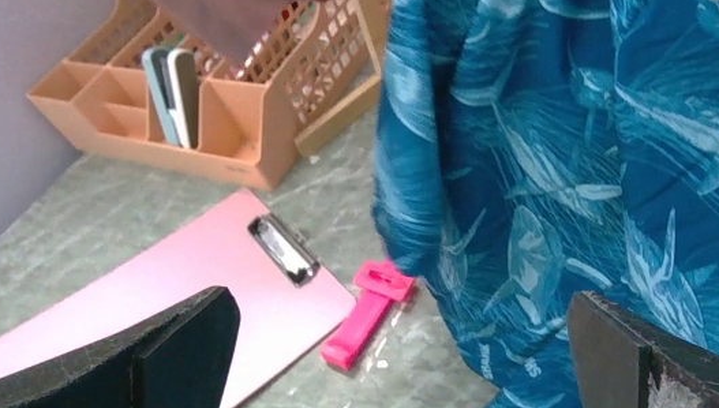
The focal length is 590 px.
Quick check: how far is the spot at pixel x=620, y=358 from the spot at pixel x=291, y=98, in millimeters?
557 mm.

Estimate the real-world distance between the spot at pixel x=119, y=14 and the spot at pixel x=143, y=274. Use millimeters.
394 mm.

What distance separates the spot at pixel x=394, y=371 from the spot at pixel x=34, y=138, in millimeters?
559 mm.

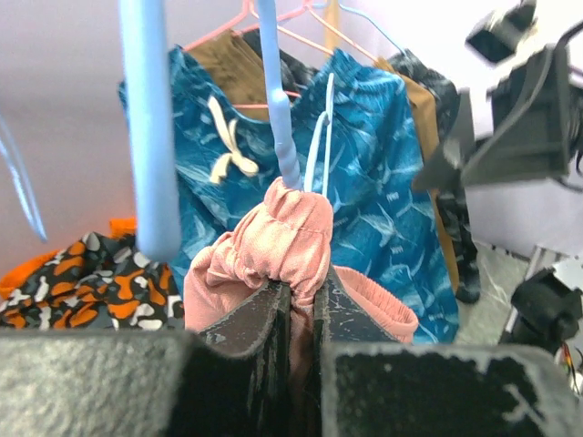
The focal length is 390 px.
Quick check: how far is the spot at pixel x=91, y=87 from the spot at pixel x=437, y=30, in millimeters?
641 mm.

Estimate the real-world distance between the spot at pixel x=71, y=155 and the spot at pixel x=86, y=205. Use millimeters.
97 mm.

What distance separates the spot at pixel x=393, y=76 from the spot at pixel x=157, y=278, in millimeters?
442 mm.

